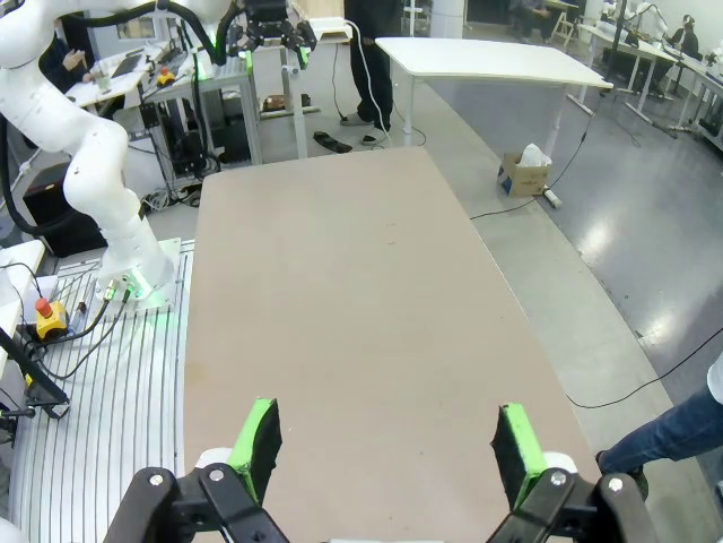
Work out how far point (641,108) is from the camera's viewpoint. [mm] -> 3594 mm, roughly.
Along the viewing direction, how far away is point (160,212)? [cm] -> I'd say 227.4 cm.
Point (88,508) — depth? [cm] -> Roughly 56.1 cm from the viewpoint.
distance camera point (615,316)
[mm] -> Its depth is about 1768 mm.
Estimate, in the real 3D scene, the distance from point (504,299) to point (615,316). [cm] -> Around 146.6 cm, point to point.
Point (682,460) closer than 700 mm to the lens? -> no
